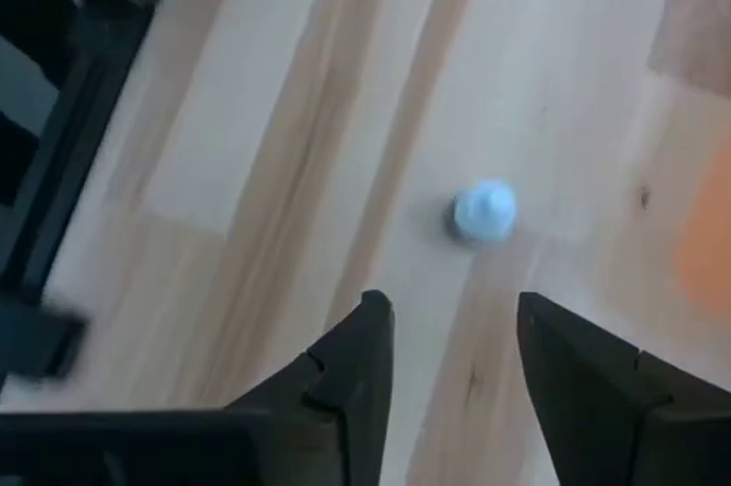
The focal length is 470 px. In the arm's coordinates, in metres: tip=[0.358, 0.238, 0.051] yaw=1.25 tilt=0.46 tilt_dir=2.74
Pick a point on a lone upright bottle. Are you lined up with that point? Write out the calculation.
Lone upright bottle: at (485, 213)
Where the gripper would land: (433, 296)
Offset right in the image: about 0.011 m
Offset up in the image: about 0.025 m
Image right, in the arm's axes = (cos(yaw), sin(yaw)) = (cos(1.25), sin(1.25)) = (0.315, 0.949)
Image up, in the arm's axes = (-sin(yaw), cos(yaw)) = (-0.949, 0.315)
Move = offset right * image right + offset up * image up = 0.011 * (0.315, 0.949) + 0.025 * (-0.949, 0.315) = (-0.020, 0.018) m
Target = tip + move = (0.358, 0.238) + (-0.020, 0.018) = (0.338, 0.256) m
Distance to move = sqrt((-0.020)^2 + 0.018^2) = 0.027 m
Lined up (within 0.02 m)? 0.027 >= 0.02, so no
